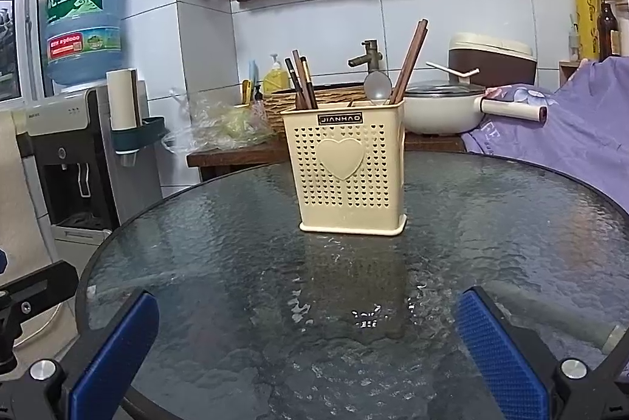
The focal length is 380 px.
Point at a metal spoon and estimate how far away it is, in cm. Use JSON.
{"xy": [377, 86], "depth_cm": 45.3}
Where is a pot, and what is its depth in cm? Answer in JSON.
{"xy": [439, 103], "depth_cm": 89.8}
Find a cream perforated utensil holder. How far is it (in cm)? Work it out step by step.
Pixel: (344, 170)
Edge pixels: (342, 107), (345, 232)
Apparent size = sqrt((345 - 342)**2 + (232 - 107)**2) = 125 px
Actual size ~ 15.5 cm
Depth = focal length * actual size / apparent size = 380 * 15.5 / 125 = 47.1 cm
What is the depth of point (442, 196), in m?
0.551
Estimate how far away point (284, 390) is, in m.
0.228
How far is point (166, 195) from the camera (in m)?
1.237
